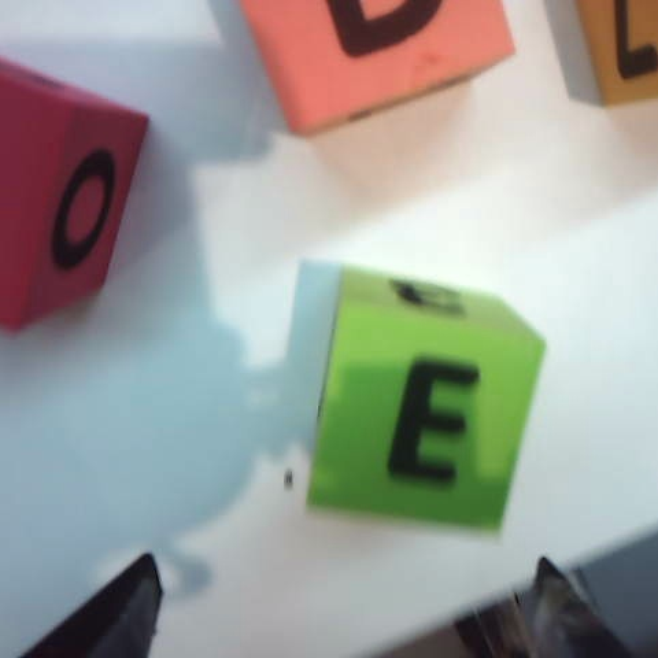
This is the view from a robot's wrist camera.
gripper-frame up/down to the red block located at column 47, row 151 (cm; count up as positive)	5.0
the yellow cube forward separation from fingertips along the gripper's axis (cm)	9.2
shift to point the jaws at the yellow cube (cm; positive means right and up)	[6.5, 6.7]
lateral correction for the red block located at column 47, row 151 (cm; use signs: + is right)	-6.3
gripper lateral delta to the lime green block located at column 435, row 366 (cm; positive means right)	1.6
the lime green block located at column 435, row 366 vertical alignment error from the gripper's centerline, hand camera (cm; use signs: + is up)	0.2
